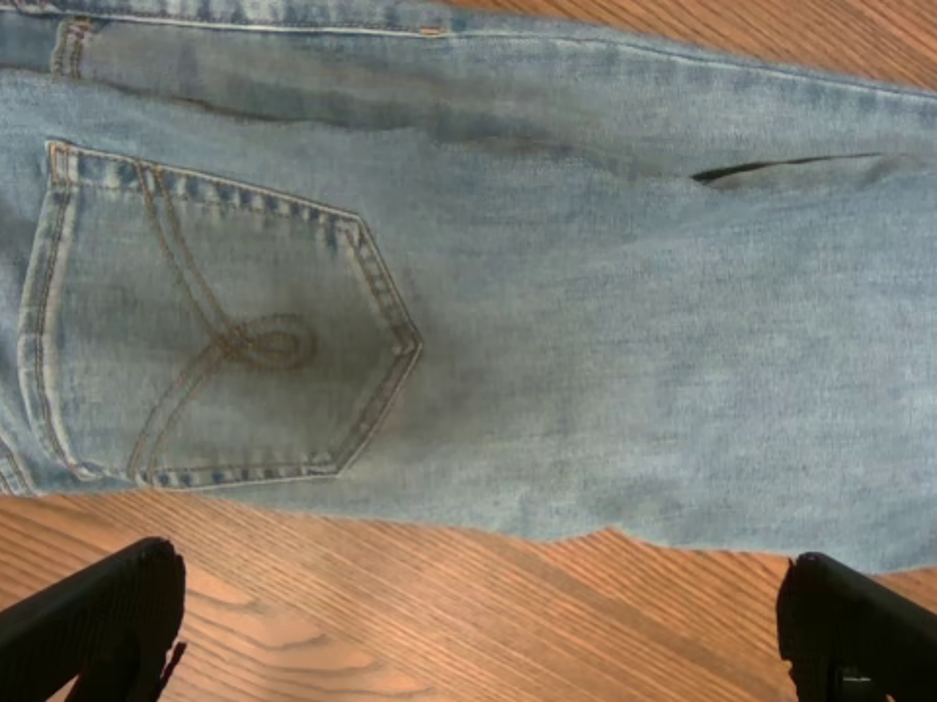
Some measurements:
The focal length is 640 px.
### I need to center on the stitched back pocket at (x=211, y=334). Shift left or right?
Left.

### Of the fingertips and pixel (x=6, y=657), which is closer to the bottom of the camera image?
Pixel (x=6, y=657).

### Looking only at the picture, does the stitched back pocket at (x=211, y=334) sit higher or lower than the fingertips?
Higher.

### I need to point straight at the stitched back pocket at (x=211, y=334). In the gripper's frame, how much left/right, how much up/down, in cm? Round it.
Left by 11 cm and down by 3 cm.

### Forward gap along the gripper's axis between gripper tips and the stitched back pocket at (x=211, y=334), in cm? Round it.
About 15 cm.

